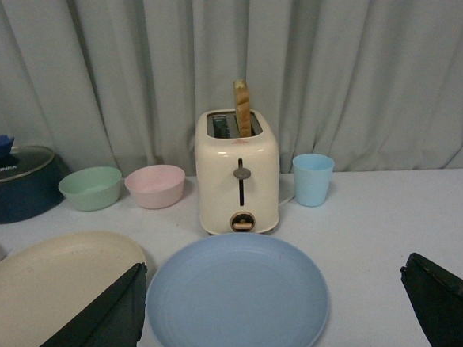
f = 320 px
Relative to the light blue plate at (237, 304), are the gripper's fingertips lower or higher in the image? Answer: higher
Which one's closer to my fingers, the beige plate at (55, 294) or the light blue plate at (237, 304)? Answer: the light blue plate
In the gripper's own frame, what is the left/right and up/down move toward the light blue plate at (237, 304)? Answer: left: 9 mm, down: 253 mm
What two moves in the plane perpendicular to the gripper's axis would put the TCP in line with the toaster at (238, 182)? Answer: left: 7 mm, down: 148 mm
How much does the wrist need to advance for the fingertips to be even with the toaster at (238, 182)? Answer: approximately 334 mm
